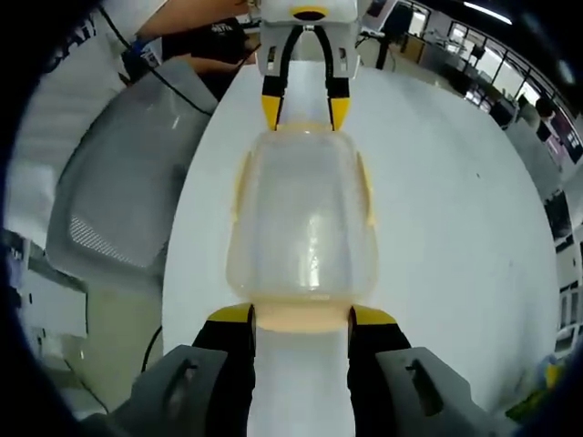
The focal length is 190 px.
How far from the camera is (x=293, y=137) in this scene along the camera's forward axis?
0.204 meters

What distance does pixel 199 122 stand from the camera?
342mm

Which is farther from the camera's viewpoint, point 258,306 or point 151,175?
point 151,175

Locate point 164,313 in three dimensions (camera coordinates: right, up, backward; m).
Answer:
(-0.174, -0.119, -0.183)

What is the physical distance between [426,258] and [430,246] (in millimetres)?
20

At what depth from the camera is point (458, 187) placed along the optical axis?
0.270 meters

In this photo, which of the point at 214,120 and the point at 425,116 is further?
the point at 425,116

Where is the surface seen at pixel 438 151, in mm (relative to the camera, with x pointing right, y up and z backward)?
(291, 147, -307)

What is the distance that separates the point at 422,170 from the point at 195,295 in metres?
0.393

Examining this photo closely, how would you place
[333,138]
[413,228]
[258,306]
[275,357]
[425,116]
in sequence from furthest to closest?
[425,116] > [413,228] > [333,138] > [275,357] > [258,306]

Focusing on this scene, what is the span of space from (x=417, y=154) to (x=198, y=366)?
0.400 meters

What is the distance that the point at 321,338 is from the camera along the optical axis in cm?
18.0

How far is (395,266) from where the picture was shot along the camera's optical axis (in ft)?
0.699

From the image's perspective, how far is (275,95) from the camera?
0.549 ft

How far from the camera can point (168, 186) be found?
281 millimetres

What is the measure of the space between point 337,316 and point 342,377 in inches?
4.83

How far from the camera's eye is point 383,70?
0.496m

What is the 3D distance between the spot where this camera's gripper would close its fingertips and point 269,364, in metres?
0.116

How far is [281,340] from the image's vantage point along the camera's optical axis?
0.179 meters

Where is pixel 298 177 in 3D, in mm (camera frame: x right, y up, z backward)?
(-1, 43, -189)

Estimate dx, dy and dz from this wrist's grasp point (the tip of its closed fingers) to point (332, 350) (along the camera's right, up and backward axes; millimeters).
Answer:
(24, -84, -46)

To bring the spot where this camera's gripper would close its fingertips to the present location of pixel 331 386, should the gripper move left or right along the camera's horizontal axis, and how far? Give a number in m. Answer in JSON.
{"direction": "right", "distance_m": 0.024}

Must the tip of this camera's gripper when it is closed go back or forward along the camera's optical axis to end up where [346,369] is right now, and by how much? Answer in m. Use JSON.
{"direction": "forward", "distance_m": 0.035}

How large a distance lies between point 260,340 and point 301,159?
20.1 centimetres

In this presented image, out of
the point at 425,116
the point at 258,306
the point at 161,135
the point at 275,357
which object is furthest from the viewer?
the point at 425,116

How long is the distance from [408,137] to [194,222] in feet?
1.337
